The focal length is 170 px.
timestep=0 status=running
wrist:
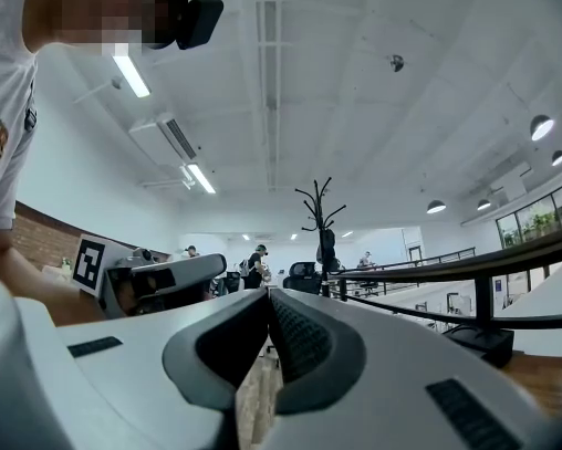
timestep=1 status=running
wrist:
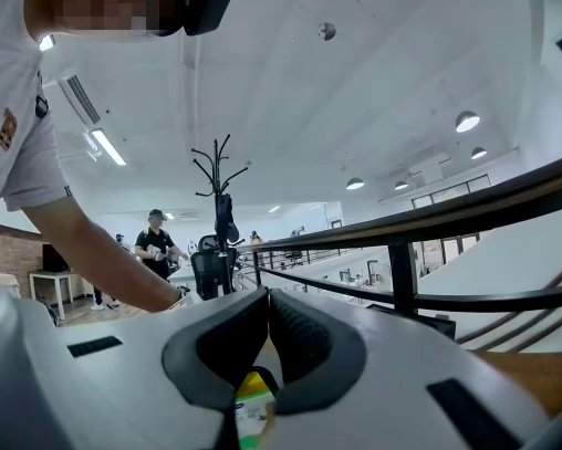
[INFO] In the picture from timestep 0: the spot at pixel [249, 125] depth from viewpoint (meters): 3.49
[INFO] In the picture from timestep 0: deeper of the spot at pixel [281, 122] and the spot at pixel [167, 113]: spot at pixel [281, 122]
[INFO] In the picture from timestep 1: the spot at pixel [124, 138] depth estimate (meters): 3.03
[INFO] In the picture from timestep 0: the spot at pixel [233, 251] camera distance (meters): 6.86
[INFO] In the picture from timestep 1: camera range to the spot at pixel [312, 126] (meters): 4.76
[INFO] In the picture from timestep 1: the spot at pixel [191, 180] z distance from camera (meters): 5.30
